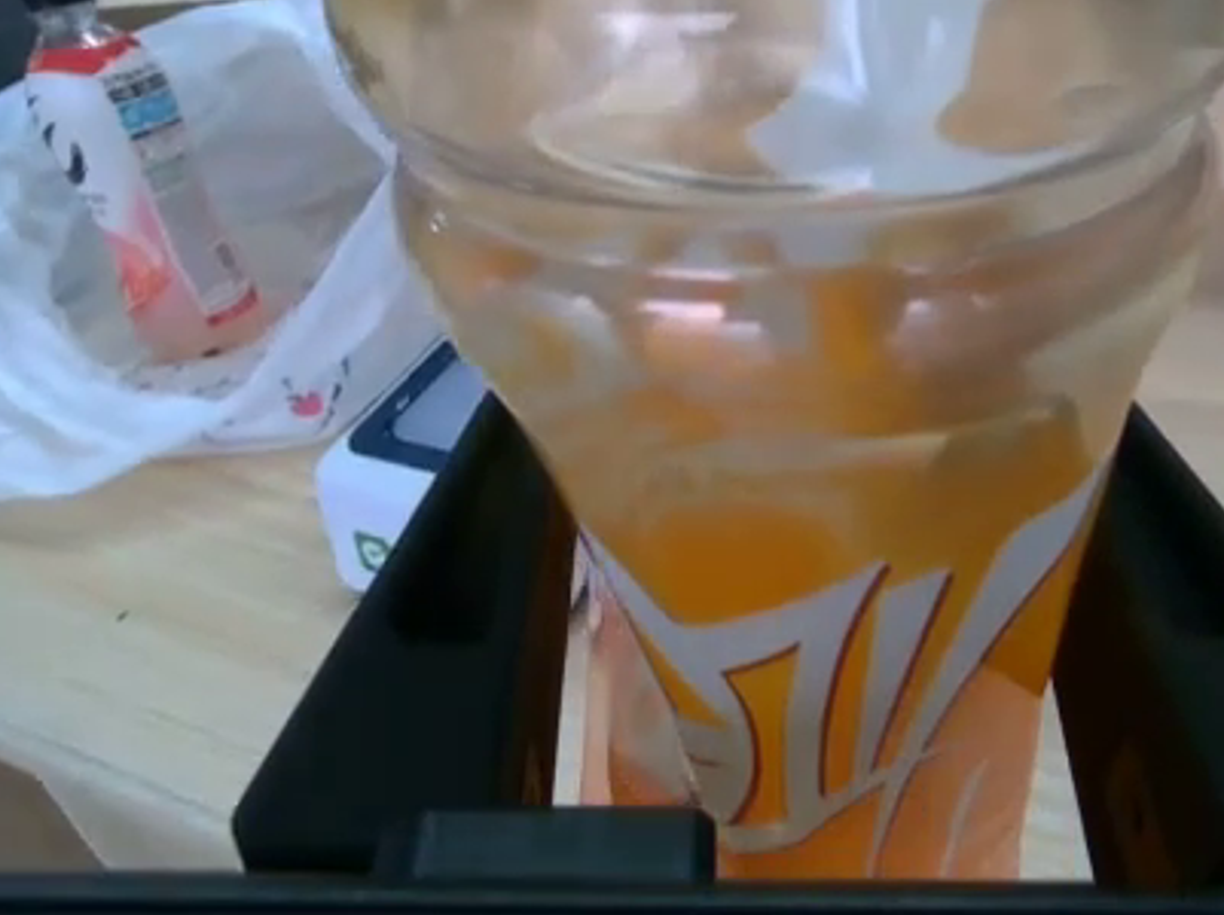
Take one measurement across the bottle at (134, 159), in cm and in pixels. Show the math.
True size ≈ 6.1 cm
Opposite edges: (76, 188), (186, 135)
Size in pixels = √((186 − 76)² + (188 − 135)²) = 122 px
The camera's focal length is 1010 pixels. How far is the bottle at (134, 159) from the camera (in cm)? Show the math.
Distance from the camera = focal length × true size ÷ size in pixels = 1010 × 6.1 ÷ 122 = 50.5 cm
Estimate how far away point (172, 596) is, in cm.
41.0
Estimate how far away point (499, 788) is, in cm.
7.1
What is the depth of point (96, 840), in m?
0.362
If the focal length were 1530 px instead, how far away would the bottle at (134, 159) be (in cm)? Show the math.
Distance from the camera = focal length × true size ÷ size in pixels = 1530 × 6.1 ÷ 122 = 76.5 cm
